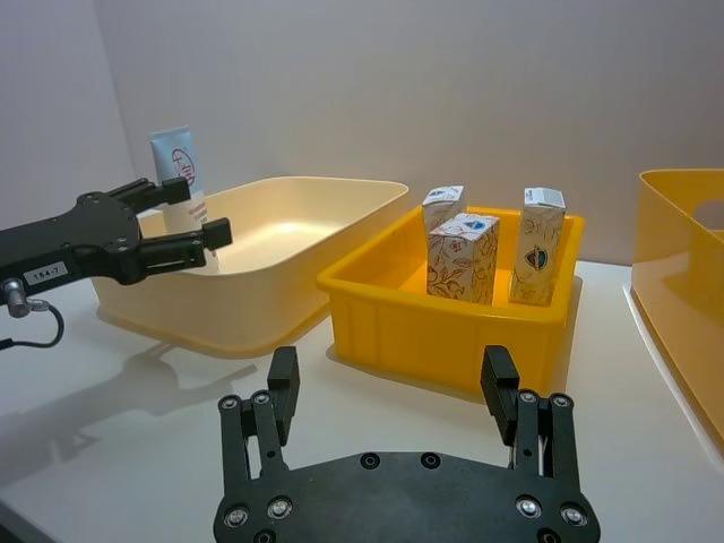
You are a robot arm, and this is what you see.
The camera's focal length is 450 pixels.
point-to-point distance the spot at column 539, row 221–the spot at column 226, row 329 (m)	0.283
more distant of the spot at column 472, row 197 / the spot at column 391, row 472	spot at column 472, row 197
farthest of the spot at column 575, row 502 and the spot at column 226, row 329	spot at column 226, row 329
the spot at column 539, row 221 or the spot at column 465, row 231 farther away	spot at column 539, row 221
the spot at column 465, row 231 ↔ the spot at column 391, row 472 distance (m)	0.234
